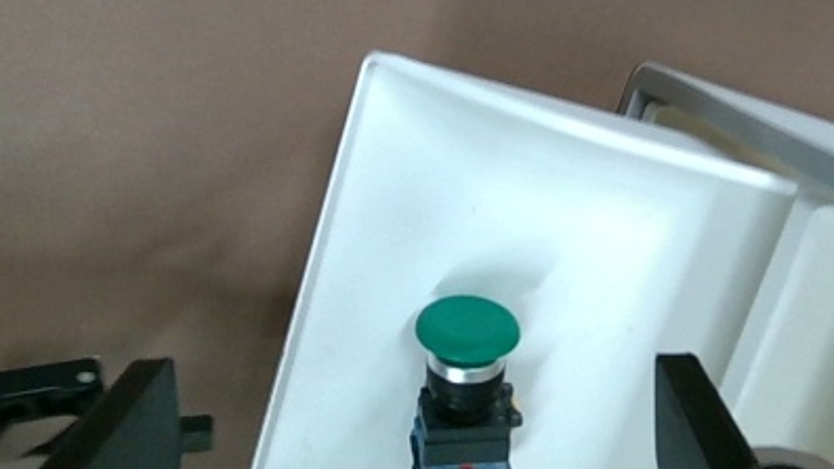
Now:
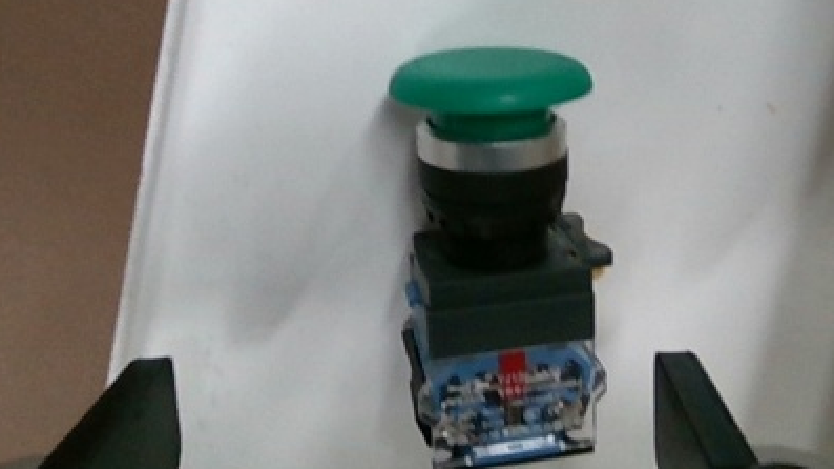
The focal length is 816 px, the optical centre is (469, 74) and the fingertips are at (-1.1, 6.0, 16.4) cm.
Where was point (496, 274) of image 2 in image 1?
[462, 427]
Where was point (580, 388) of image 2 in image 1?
out of view
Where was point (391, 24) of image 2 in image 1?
[421, 282]
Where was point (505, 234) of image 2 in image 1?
[468, 409]
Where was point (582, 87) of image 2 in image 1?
[514, 344]
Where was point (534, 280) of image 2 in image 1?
[481, 432]
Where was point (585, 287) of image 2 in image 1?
[505, 437]
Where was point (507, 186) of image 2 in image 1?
[471, 388]
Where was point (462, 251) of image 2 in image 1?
[446, 413]
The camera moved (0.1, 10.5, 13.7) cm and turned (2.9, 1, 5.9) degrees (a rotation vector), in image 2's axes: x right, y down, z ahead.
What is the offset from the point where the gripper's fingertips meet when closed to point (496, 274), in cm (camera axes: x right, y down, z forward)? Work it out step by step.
Same point in image 1: (462, 427)
Lens distortion: small
With the camera's turn undone = (462, 427) rotated by (-2.9, -1, -5.9) degrees = (487, 477)
Shift in y = 477 - 274 = 203 px
Pixels from centre = 477 - 74 = 403 px
Depth = (focal length · move down - pixels from centre · move ahead) / shift = (816 · 10.5 - 403 · 13.7) / 203 = (8568 - 5521.1) / 203 = 3046.9 / 203 = 15.0 cm
Right of the camera = (x - centre x) · depth / focal length = (496 - 469) · 15.0 / 816 = 0.5 cm
Down from the camera = (y - centre y) · depth / focal length = (274 - 74) · 15.0 / 816 = 3.7 cm
Offset = (right, down, depth) - fingertips = (0.5, 3.7, 15.0) - (-1.1, 6.0, 16.4) = (1.6, -2.3, -1.4) cm
Between the fingers? no
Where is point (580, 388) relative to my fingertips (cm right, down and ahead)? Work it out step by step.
Same point in image 1: out of view, so can't triangulate
Estimated depth ≈ 15.4 cm
Right of the camera = (x - centre x) · depth / focal length = (580 - 469) · 15.4 / 816 = 2.1 cm
Down from the camera = (y - centre y) · depth / focal length = (388 - 74) · 15.4 / 816 = 5.9 cm
Offset = (right, down, depth) - fingertips = (2.1, 5.9, 15.4) - (-1.1, 6.0, 16.4) = (3.2, -0.1, -1.0) cm
Between the fingers? maybe
